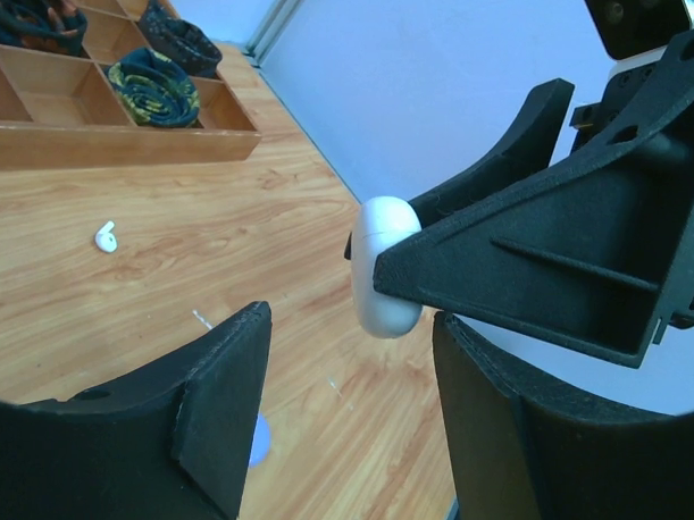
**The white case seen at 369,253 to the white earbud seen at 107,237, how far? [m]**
0.310

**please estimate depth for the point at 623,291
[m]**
0.133

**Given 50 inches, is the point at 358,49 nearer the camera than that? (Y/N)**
Y

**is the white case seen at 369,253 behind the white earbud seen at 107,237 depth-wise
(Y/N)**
N

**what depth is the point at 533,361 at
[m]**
0.740

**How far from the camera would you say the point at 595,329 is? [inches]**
5.3

